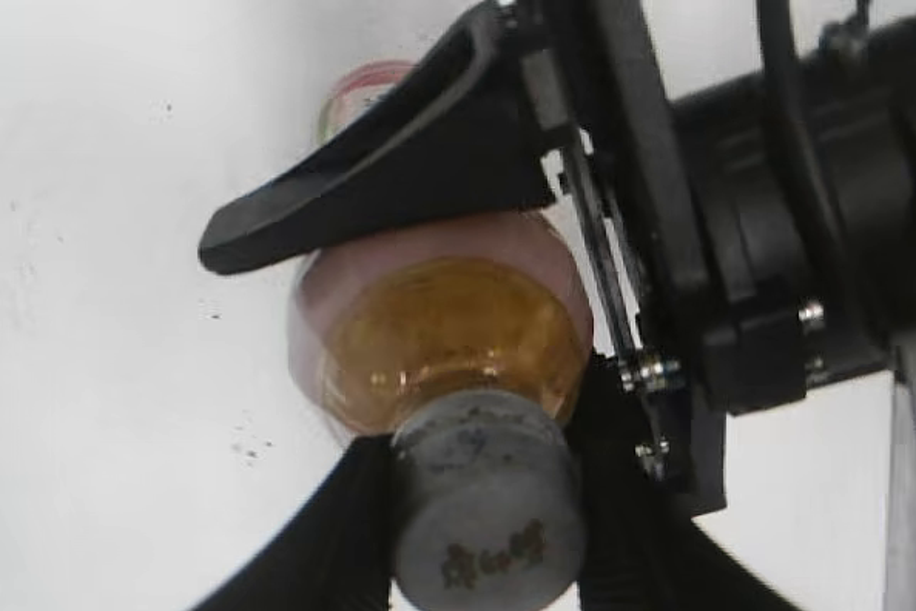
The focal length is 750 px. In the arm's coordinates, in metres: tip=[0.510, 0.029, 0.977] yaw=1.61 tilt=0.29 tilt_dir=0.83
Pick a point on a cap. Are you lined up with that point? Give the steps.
Cap: at (491, 533)
Going straight down, the gripper lands at: (489, 500)
Gap right in the picture ≈ -0.004 m
Gap up in the picture ≈ 0.011 m (measured in the arm's xy plane; from this camera angle, the point appears below the landing spot)
Picture right, in the arm's axes = (cos(yaw), sin(yaw)) = (cos(1.61), sin(1.61)) = (-0.039, 0.999)
Picture up, in the arm's axes = (-sin(yaw), cos(yaw)) = (-0.999, -0.039)
Move = gap right × picture right + gap up × picture up = -0.004 × (-0.039, 0.999) + 0.011 × (-0.999, -0.039) = (-0.011, -0.004) m
Target = tip + move = (0.510, 0.029) + (-0.011, -0.004) = (0.499, 0.025) m
Length of the move = √((-0.011)² + (-0.004)²) = 0.012 m
Lined up (within 0.02 m)? 0.012 < 0.02, so yes
